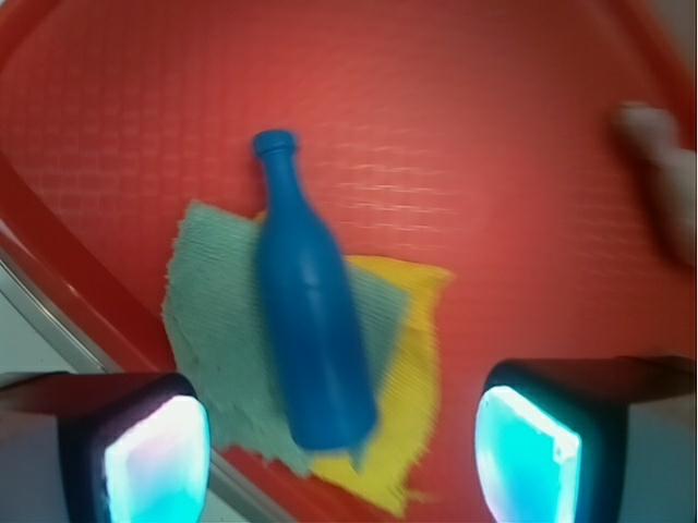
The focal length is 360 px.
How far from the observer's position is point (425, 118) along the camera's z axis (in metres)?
0.154

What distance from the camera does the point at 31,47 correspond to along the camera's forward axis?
0.410ft

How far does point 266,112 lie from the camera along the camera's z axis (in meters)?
0.143

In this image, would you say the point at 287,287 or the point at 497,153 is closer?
the point at 287,287

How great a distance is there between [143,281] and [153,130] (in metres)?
0.060

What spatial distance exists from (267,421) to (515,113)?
17.3 centimetres

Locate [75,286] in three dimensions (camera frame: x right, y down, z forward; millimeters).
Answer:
(-96, 7, 130)

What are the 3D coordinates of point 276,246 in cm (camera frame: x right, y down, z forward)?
(-1.9, -0.7, 12.4)

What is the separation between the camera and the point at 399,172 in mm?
155

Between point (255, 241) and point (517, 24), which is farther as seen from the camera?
point (517, 24)

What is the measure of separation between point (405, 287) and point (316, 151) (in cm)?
6.6

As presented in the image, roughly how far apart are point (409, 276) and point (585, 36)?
0.494ft

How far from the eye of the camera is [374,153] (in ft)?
0.500

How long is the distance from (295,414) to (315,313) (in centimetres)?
3.6

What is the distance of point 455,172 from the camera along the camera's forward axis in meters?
0.159

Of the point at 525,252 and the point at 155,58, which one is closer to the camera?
the point at 155,58

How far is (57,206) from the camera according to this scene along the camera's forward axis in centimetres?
13.5

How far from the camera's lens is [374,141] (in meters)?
0.152

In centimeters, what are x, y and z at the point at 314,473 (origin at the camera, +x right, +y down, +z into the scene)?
(-0.8, 9.4, 16.0)

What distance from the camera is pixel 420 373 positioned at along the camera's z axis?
0.495 feet

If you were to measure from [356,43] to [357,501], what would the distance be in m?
0.208
